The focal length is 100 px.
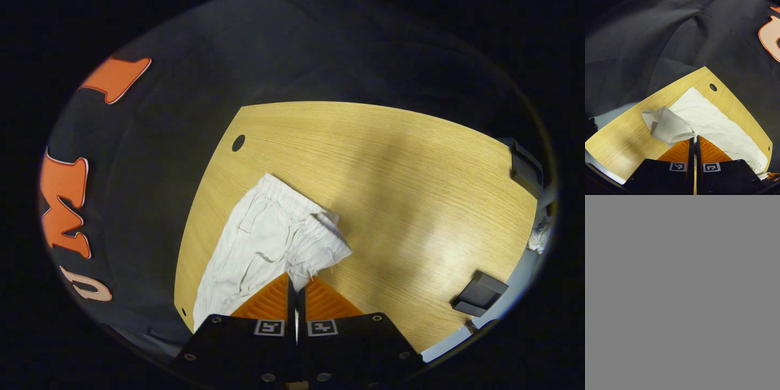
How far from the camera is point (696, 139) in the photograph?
0.13 metres

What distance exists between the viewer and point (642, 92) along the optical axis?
0.74 meters

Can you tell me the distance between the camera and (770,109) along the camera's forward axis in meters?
0.44

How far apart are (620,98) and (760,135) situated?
3.869ft

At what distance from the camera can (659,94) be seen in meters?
0.32

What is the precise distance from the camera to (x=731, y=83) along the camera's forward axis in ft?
1.89

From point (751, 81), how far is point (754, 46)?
10.02 inches

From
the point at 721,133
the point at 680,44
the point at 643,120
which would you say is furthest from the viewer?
the point at 680,44

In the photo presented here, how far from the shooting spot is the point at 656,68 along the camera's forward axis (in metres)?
0.57

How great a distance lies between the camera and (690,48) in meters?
0.49

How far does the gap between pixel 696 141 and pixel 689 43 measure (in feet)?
1.80

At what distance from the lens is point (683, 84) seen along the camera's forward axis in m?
0.41

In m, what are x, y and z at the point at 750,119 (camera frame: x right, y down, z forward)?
(0.505, 0.189, 0.558)

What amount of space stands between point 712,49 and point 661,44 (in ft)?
0.99

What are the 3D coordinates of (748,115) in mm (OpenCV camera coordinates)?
(488, 160, 567)

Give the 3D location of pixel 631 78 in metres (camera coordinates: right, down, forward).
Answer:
(-0.332, -0.136, 0.534)

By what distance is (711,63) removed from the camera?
1.892 ft

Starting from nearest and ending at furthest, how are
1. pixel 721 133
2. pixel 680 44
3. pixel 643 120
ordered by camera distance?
pixel 643 120, pixel 721 133, pixel 680 44

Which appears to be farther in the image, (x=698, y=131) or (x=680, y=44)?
(x=680, y=44)

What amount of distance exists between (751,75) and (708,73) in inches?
11.28

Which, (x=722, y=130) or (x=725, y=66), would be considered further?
(x=725, y=66)

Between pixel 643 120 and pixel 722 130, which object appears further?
pixel 722 130
